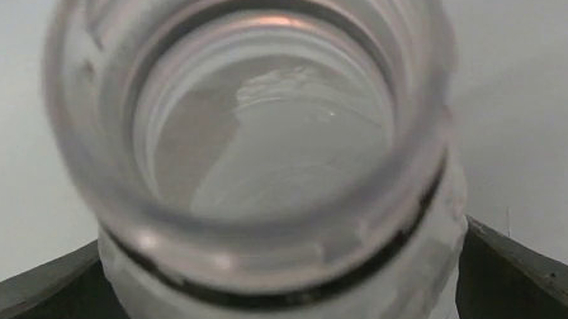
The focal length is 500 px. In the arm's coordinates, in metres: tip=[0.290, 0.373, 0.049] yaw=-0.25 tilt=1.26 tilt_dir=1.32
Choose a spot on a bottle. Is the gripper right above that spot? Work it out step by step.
Bottle: pixel (251, 51)
Spot straight below the gripper: (305, 249)
Error right in the image ≈ -0.020 m
Error up in the image ≈ 0.074 m
Image right, in the arm's axes = (cos(yaw), sin(yaw)) = (cos(-0.25), sin(-0.25)) = (0.969, -0.247)
Image up, in the arm's axes = (-sin(yaw), cos(yaw)) = (0.247, 0.969)
Move = error right · image right + error up · image up = -0.020 · (0.969, -0.247) + 0.074 · (0.247, 0.969) = (-0.001, 0.077) m
Target = tip + move = (0.290, 0.373) + (-0.001, 0.077) = (0.289, 0.450) m
Length of the move = √((-0.001)² + 0.077²) = 0.077 m
Lined up (within 0.02 m)? 0.077 ≥ 0.02, so no
